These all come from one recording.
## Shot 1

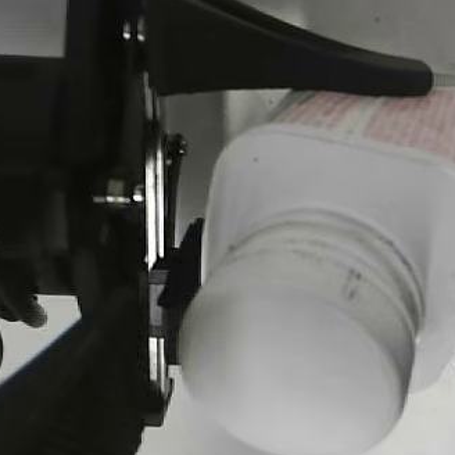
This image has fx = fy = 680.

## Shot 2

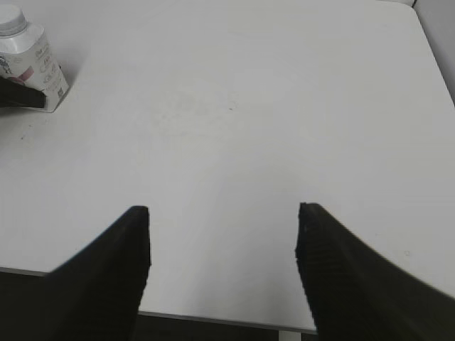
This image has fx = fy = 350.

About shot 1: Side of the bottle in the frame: right.
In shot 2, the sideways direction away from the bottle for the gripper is right.
